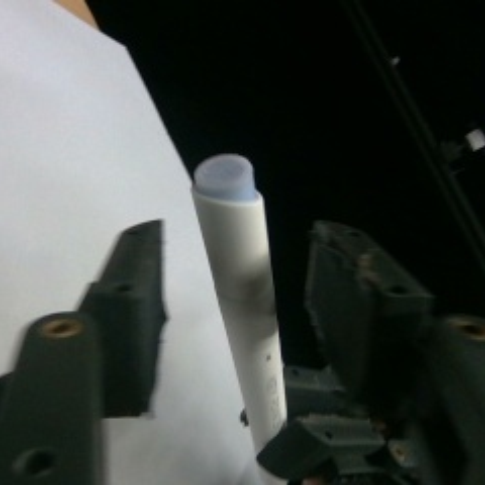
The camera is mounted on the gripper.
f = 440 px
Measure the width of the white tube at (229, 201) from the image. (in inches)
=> 0.4 in
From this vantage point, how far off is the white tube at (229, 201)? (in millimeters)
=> 78 mm
